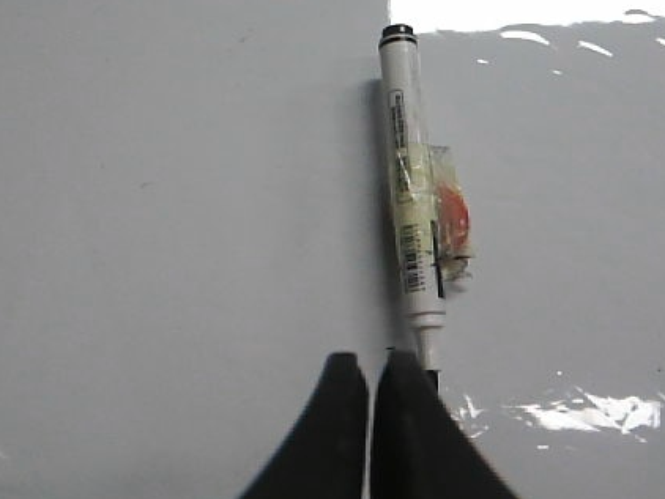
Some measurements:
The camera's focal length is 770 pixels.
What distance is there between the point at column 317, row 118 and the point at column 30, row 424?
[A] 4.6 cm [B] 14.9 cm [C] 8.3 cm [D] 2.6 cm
B
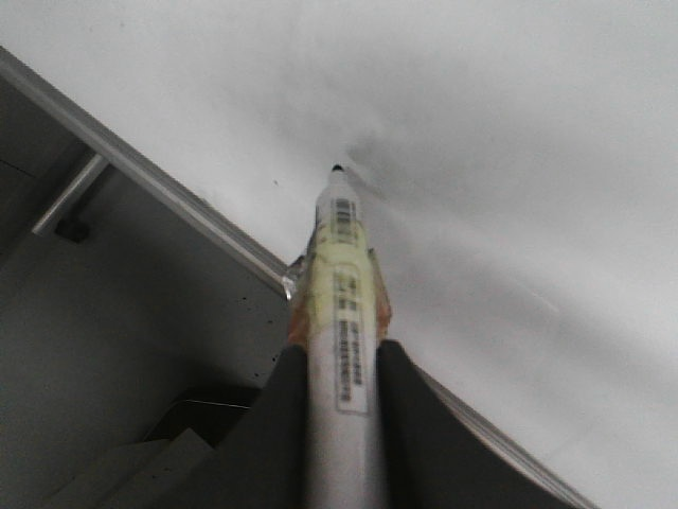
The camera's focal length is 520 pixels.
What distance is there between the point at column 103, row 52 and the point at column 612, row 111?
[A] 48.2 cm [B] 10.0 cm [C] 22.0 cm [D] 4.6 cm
C
